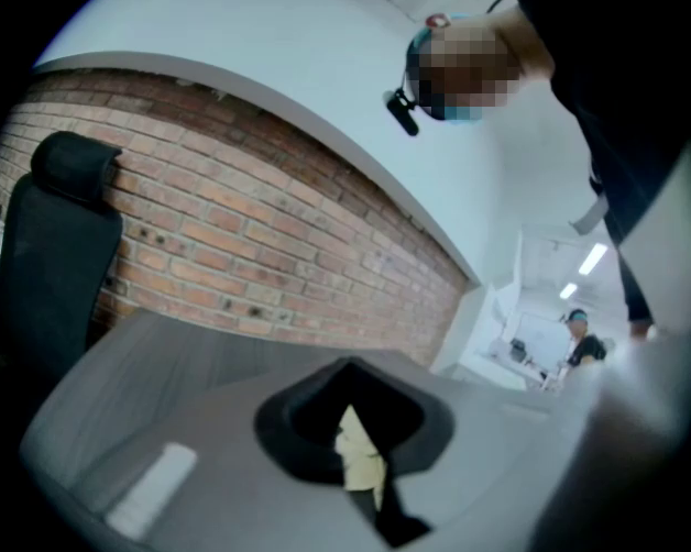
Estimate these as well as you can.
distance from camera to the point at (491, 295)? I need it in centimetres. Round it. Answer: 121 cm from the camera.
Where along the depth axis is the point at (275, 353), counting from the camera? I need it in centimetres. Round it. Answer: The depth is 46 cm.
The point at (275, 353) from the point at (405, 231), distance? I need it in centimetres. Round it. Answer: Around 72 cm.
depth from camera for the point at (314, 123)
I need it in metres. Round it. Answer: Estimated at 0.35 m.
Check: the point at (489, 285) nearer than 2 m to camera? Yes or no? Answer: Yes
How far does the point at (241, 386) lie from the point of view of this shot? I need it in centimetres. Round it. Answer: Roughly 28 cm.
